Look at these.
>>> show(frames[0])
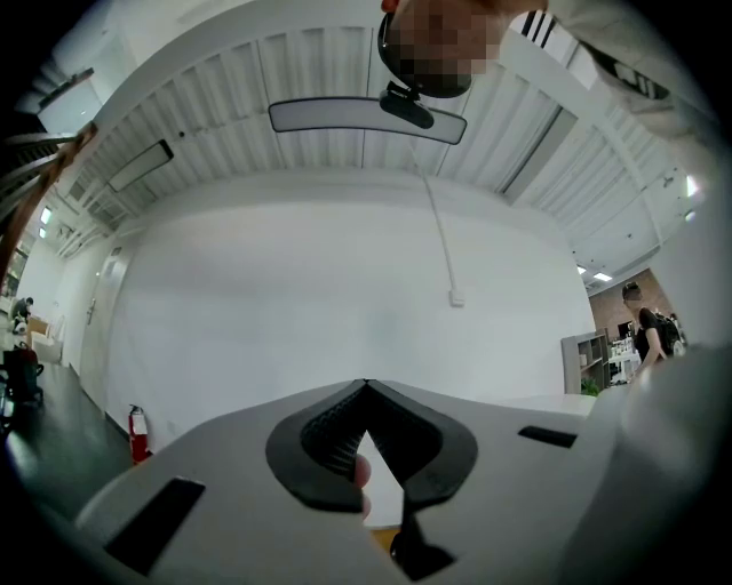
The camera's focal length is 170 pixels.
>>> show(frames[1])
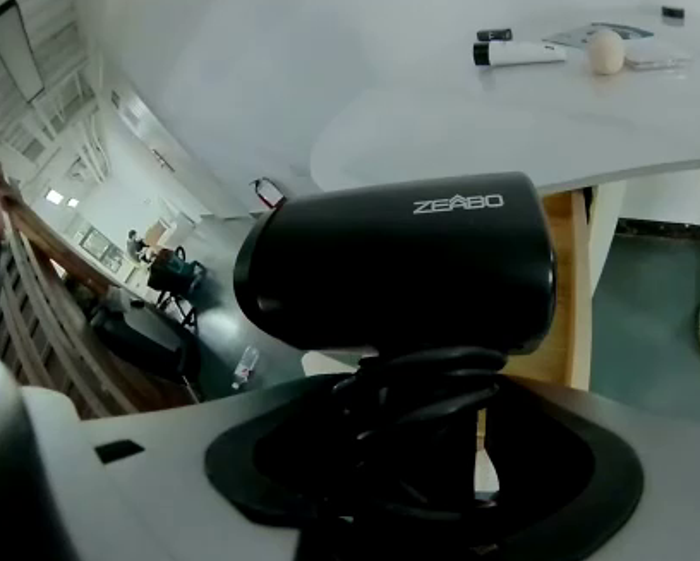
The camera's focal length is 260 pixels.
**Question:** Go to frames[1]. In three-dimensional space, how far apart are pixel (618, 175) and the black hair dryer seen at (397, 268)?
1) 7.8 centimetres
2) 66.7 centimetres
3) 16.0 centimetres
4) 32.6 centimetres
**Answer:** 3

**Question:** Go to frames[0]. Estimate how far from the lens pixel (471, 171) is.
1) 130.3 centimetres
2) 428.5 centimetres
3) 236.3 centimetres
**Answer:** 1

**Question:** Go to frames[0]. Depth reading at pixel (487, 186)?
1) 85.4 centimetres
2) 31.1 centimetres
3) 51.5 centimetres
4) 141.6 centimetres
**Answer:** 4

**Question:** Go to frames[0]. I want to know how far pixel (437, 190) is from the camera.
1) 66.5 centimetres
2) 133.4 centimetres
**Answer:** 2

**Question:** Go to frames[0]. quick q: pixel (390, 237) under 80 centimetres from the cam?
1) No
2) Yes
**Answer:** 1

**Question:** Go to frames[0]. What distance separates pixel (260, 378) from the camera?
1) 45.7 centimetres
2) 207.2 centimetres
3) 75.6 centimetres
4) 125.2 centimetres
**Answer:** 3

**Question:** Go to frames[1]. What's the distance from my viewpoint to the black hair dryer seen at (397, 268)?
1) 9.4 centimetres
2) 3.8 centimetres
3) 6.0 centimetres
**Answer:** 1

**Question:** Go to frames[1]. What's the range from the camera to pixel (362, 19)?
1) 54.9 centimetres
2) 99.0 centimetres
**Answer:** 1

